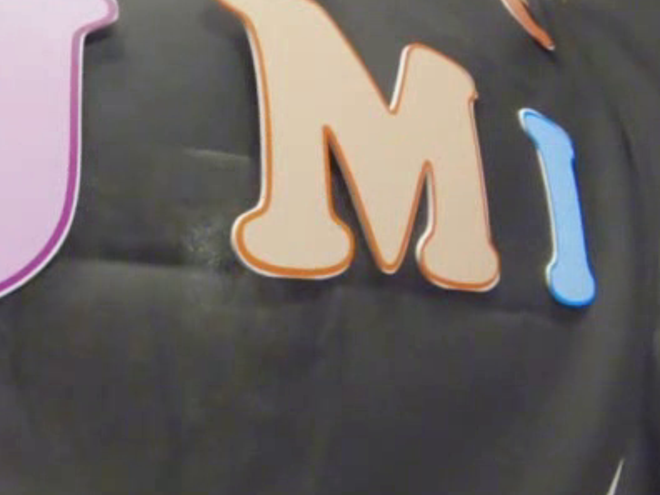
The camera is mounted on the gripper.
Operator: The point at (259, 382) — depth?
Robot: It's 39.0 centimeters away.
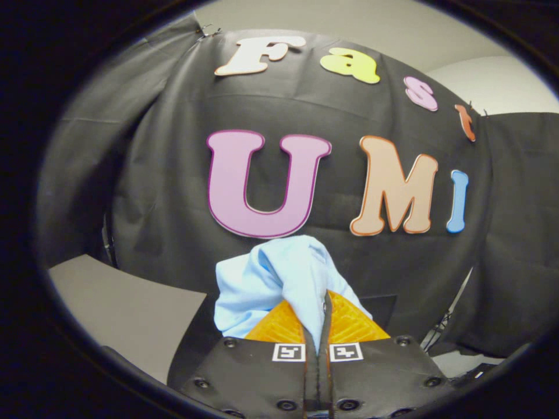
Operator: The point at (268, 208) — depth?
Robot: It's 45.6 centimeters away.
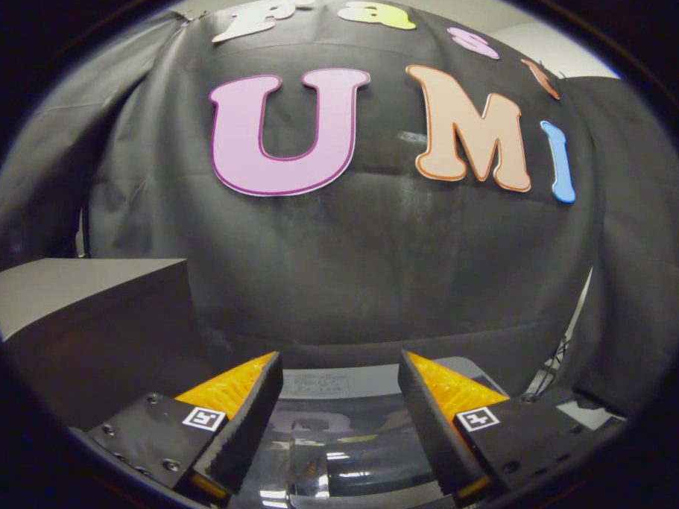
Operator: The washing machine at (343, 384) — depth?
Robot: It's 30.0 centimeters away.
